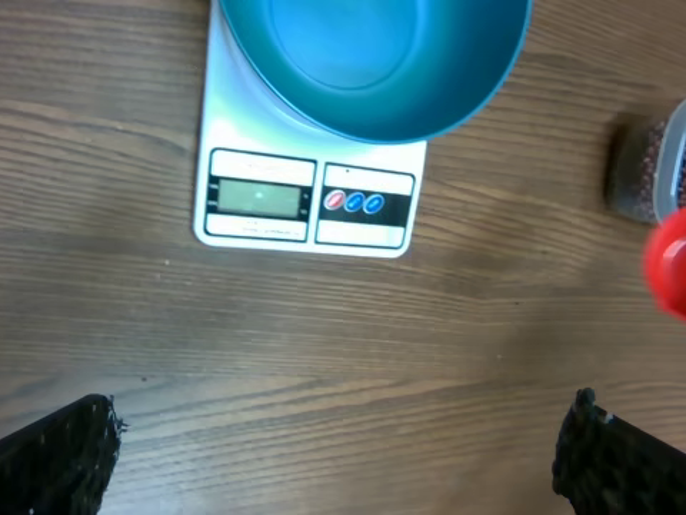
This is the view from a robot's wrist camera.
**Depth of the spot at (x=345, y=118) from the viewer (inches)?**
Somewhere near 10.7in.

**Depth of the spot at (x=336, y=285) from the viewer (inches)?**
Somewhere near 13.7in.

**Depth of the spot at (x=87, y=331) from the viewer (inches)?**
Somewhere near 11.6in.

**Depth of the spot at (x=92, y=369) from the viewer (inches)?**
Somewhere near 11.8in.

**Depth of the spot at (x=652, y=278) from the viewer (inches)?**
Somewhere near 9.4in.

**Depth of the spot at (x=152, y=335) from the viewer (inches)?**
Somewhere near 12.2in.

